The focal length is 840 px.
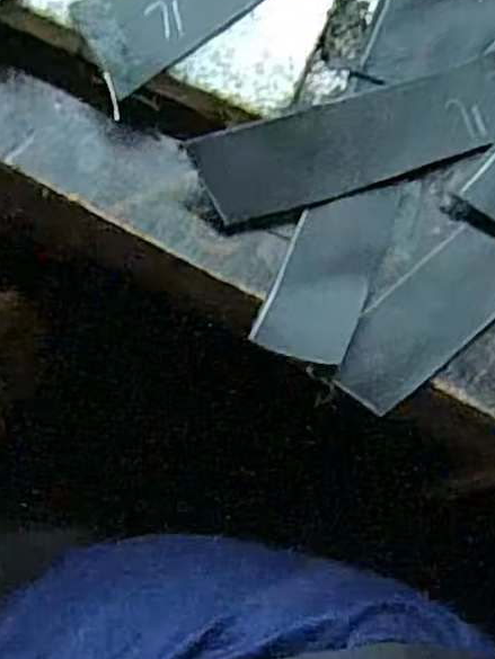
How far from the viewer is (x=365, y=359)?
0.267 m

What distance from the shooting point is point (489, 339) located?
276 millimetres

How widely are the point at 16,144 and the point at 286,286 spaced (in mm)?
98

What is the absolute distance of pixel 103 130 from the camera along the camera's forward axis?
0.277m

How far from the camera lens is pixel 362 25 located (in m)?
0.290

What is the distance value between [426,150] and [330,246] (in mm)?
46

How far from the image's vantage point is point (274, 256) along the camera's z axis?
0.902 ft

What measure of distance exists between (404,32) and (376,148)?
1.72 inches

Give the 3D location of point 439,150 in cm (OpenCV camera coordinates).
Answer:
(6.4, -5.9, 28.2)

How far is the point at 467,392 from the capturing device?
27.3cm

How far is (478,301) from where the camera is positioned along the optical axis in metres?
0.276

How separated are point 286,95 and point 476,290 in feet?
0.289

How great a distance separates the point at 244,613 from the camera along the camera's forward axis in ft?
1.088

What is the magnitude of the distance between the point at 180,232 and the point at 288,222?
0.115 feet

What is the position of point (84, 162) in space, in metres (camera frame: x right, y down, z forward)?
(-0.053, -0.054, 0.274)

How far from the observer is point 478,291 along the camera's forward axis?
27.7 centimetres

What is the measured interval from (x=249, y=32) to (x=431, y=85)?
0.064m

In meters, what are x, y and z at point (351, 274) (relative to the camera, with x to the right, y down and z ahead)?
(0.034, -0.018, 0.273)
